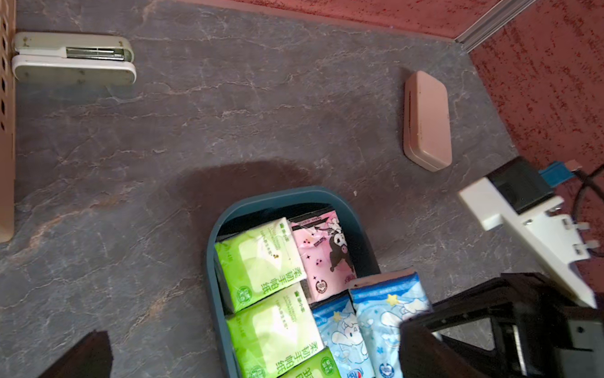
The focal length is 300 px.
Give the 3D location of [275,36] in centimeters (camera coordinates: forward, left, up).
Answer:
(44.6, 4.2, 21.4)

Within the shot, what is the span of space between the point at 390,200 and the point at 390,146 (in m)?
0.09

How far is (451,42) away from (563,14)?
0.19 meters

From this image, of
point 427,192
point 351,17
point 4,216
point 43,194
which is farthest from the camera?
point 351,17

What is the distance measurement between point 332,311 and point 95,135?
0.28 m

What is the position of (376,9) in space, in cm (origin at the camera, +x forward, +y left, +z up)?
(59.7, -13.8, 32.2)

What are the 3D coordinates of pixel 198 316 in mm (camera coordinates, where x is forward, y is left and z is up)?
(274, 96, -109)

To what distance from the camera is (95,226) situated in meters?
0.25

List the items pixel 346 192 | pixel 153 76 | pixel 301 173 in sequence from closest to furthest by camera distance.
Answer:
pixel 153 76 < pixel 301 173 < pixel 346 192

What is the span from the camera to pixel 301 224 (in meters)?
0.29

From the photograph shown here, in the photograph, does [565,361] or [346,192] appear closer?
[565,361]

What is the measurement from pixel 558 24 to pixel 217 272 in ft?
2.60

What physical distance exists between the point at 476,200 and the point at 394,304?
10.0cm

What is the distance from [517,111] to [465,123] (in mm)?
193

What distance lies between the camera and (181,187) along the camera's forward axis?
0.30 m

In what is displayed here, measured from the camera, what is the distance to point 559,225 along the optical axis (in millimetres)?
231

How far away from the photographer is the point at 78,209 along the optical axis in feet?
0.81

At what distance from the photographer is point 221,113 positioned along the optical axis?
35.6 centimetres

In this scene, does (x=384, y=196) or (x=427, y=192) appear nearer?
(x=384, y=196)

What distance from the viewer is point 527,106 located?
2.357 feet

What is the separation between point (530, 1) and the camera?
0.68 metres

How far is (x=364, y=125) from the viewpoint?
480 millimetres

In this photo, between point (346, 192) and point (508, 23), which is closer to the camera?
point (346, 192)
